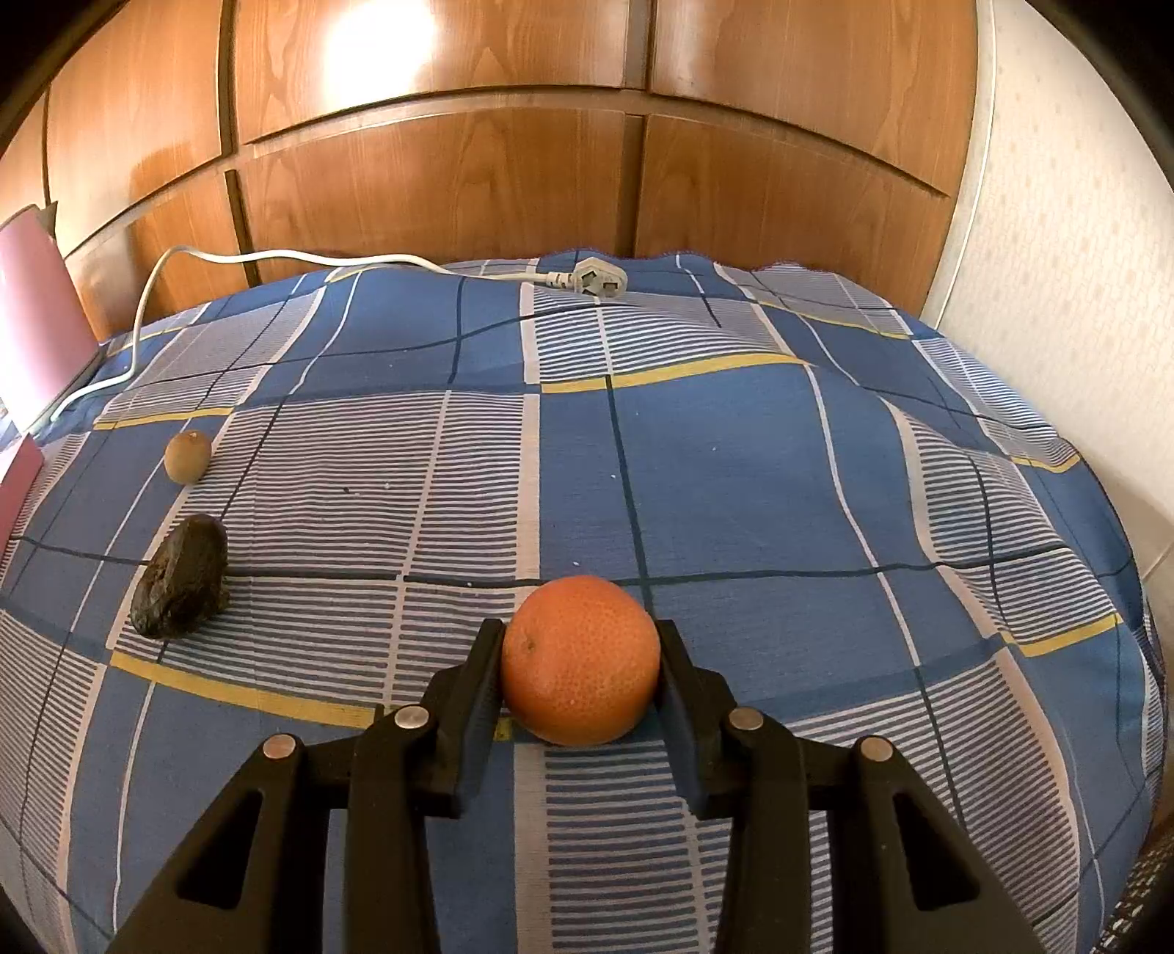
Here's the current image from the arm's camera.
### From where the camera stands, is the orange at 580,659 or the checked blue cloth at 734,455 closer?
orange

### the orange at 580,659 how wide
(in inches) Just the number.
1.4

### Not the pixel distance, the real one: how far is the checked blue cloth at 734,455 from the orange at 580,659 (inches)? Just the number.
4.9

